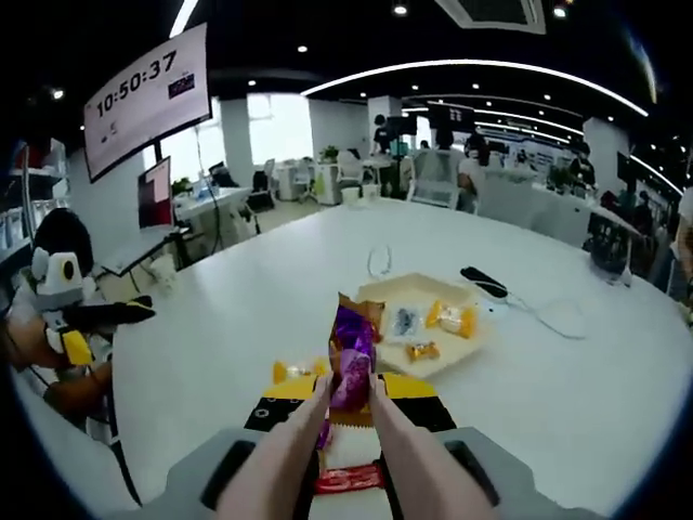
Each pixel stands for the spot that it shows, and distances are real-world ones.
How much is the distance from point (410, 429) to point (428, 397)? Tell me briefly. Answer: 2.5 centimetres
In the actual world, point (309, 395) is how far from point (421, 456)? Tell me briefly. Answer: About 5.1 centimetres.
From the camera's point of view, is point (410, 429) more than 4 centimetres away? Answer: Yes
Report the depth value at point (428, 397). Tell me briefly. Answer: I'd estimate 7.8 centimetres.
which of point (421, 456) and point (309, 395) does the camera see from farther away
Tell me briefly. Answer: Farther: point (309, 395)
